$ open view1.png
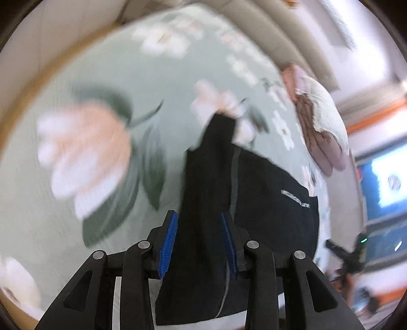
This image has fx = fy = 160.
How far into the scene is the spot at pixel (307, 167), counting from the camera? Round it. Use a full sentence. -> The camera sees the spot at pixel (307, 167) at a depth of 0.73m.
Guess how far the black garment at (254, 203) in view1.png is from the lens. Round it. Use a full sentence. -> The black garment at (254, 203) in view1.png has a depth from the camera of 0.21m.
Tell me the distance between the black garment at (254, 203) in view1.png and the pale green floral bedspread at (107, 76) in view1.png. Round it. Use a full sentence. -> The segment joining the black garment at (254, 203) in view1.png and the pale green floral bedspread at (107, 76) in view1.png has a length of 0.31m.
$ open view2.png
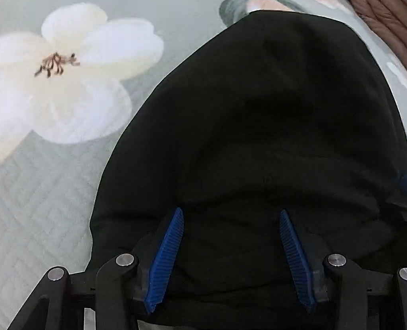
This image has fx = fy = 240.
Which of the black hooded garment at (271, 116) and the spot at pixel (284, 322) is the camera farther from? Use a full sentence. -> In this photo, of the black hooded garment at (271, 116) and the spot at pixel (284, 322), the more distant one is the black hooded garment at (271, 116).
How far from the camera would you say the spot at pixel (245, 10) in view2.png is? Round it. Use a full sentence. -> Seen from the camera, the spot at pixel (245, 10) in view2.png lies at a depth of 0.27m.
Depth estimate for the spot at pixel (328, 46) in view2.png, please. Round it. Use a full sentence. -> The distance between the lens and the spot at pixel (328, 46) in view2.png is 0.12m.
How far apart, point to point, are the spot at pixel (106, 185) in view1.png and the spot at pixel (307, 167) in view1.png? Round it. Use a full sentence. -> The segment joining the spot at pixel (106, 185) in view1.png and the spot at pixel (307, 167) in view1.png has a length of 0.91m.
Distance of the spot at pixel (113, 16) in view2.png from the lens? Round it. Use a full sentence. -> The spot at pixel (113, 16) in view2.png has a depth from the camera of 0.20m.
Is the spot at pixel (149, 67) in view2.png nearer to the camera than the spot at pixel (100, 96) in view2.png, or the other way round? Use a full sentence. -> For the spot at pixel (100, 96) in view2.png versus the spot at pixel (149, 67) in view2.png, closer to the camera is the spot at pixel (100, 96) in view2.png.
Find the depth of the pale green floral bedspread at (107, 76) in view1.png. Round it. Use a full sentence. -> The camera is separated from the pale green floral bedspread at (107, 76) in view1.png by 0.19m.
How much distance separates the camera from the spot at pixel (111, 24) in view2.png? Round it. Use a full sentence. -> In camera coordinates, the spot at pixel (111, 24) in view2.png has a depth of 0.19m.
